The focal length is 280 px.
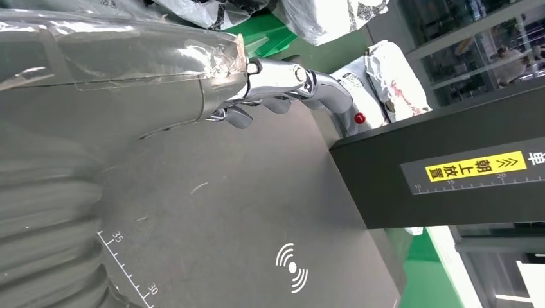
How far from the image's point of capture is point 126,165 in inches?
7.94
